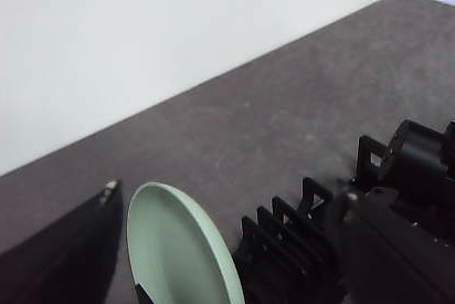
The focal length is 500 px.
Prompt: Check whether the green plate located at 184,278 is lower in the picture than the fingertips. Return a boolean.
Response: True.

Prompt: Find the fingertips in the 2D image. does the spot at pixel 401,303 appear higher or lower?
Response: In the 2D image, the spot at pixel 401,303 appears lower than the fingertips.

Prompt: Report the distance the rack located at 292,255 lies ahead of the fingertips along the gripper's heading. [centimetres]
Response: Approx. 32.5 centimetres.

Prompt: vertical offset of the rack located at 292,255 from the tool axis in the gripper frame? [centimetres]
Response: You'd move 27.3 centimetres down.

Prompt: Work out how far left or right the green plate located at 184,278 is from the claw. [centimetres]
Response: 4.3 centimetres to the left.

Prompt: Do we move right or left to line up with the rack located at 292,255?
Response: That's right.

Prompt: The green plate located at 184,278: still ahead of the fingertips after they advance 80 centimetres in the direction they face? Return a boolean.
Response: false

